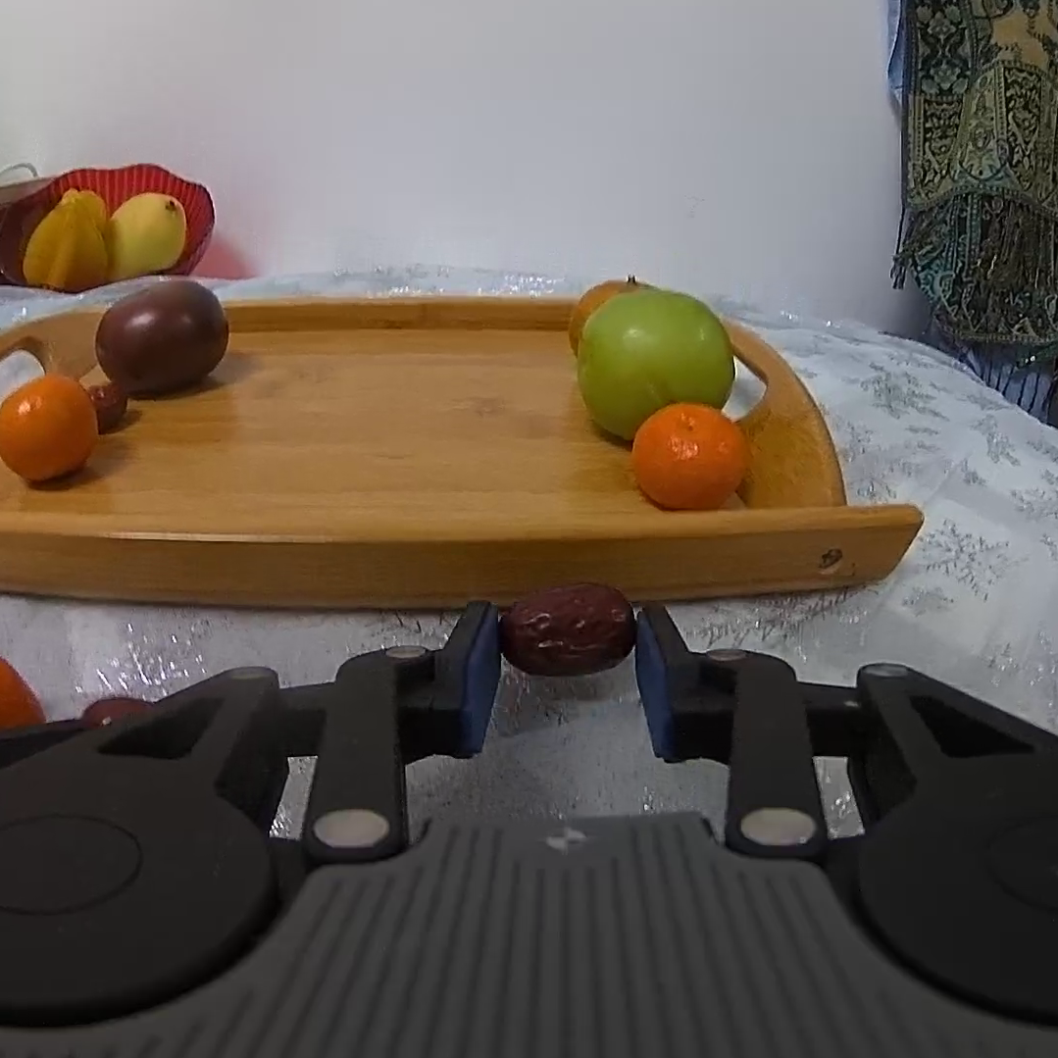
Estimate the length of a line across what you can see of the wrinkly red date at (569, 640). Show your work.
Actual size ≈ 1.8 cm
Endpoints: (560, 587), (575, 676)
Size in pixels = √((575 - 560)² + (676 - 587)²) = 90 px
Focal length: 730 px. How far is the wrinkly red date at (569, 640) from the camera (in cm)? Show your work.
Depth = focal length × actual size / size in pixels = 730 × 1.8 / 90 = 14.6 cm
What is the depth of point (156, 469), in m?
0.238
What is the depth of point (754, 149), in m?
0.693
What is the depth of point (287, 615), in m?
0.187
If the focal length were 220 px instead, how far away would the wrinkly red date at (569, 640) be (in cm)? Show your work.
Depth = focal length × actual size / size in pixels = 220 × 1.8 / 90 = 4.4 cm
